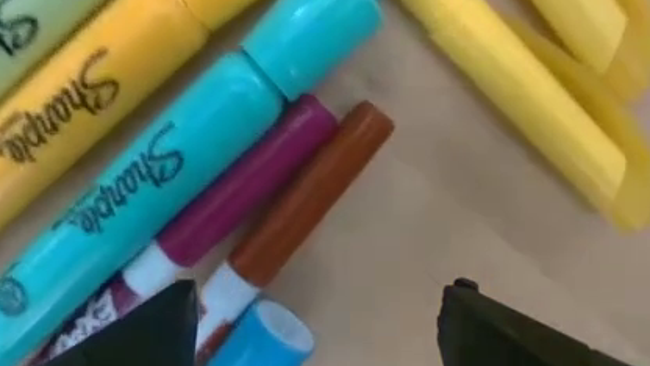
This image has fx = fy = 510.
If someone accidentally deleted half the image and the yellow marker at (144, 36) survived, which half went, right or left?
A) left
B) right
B)
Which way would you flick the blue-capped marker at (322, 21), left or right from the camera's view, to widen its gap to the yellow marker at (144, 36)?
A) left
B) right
B)
